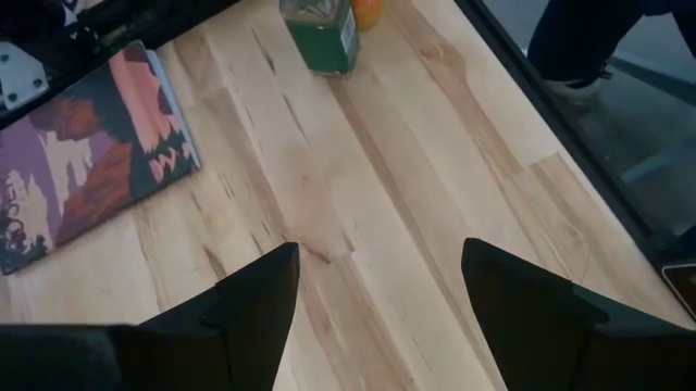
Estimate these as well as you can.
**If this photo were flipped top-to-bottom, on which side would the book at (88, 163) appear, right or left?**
left

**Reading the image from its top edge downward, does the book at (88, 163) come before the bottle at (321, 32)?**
no

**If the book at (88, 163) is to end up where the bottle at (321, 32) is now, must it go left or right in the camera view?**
right

